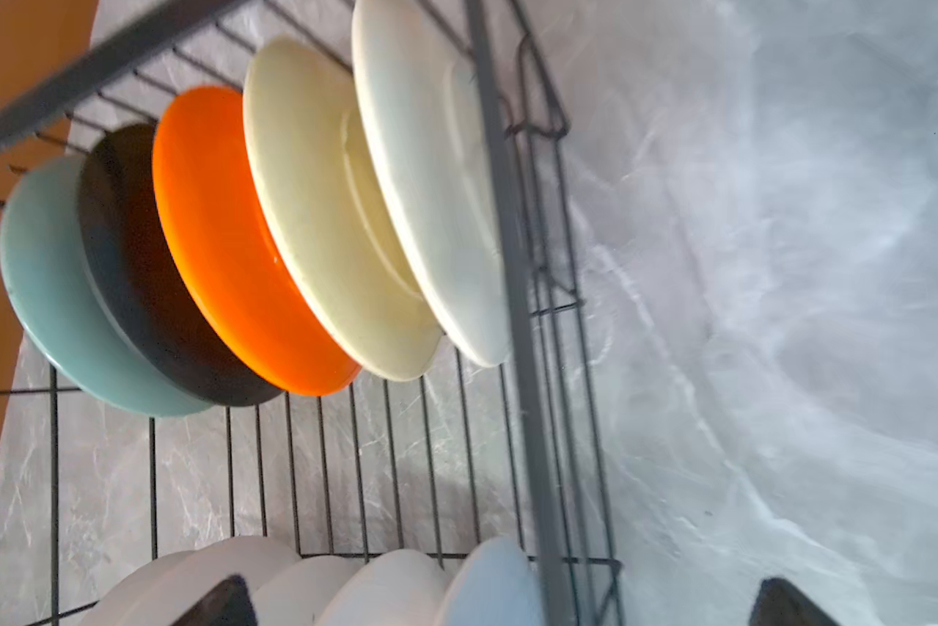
**If you cut the photo in half but wanted to keep the cream plate located at <314, 175>, which half would you keep, right or left?**
left

**If this image were displayed mirrored, would the cream plate located at <314, 175> show up on the right or left half?**
right

